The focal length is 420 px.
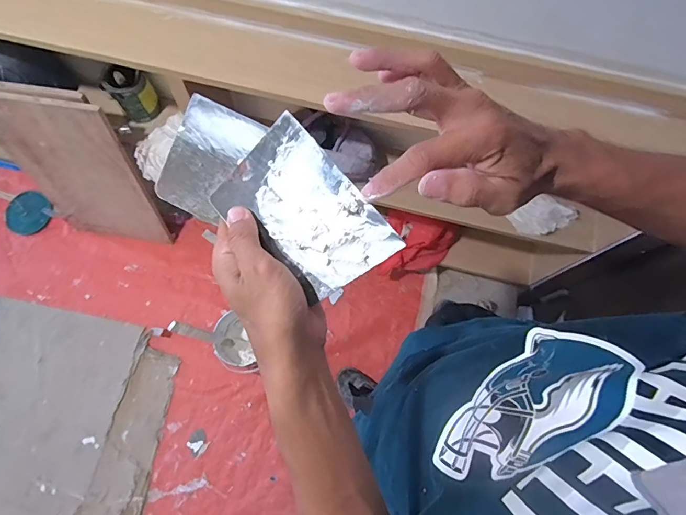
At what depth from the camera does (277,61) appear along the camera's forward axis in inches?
31.73

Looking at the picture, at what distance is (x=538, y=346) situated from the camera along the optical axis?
0.368m

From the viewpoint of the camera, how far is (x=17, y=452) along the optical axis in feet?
4.019

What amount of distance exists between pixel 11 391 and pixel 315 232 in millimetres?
1516

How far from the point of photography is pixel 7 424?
4.110ft

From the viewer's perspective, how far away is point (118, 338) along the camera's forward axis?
138.8cm

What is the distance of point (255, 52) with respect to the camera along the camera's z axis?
0.811 m

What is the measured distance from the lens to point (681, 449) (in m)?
0.209

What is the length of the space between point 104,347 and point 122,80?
2.845 feet

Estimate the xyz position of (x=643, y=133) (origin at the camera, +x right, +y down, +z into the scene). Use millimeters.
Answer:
(570, -236, 825)

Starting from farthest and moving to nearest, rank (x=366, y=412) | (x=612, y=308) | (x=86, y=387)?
(x=86, y=387) > (x=612, y=308) > (x=366, y=412)

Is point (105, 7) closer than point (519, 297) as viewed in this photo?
Yes

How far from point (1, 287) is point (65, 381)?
41.8 centimetres

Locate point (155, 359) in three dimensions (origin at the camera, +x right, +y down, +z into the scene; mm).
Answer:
(-627, 338, 1360)

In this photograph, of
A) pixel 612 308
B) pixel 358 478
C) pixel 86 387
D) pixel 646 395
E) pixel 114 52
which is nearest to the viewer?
pixel 646 395

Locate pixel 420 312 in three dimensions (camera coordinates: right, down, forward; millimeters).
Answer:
(272, 196, 1499)

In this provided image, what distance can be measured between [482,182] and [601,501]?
0.606 feet

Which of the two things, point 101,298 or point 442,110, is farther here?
point 101,298

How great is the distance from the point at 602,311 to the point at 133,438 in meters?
1.418

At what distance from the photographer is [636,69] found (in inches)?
30.08

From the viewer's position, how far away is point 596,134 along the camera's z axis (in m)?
0.845

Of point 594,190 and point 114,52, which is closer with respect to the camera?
point 594,190

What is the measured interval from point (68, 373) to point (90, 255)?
1.324ft
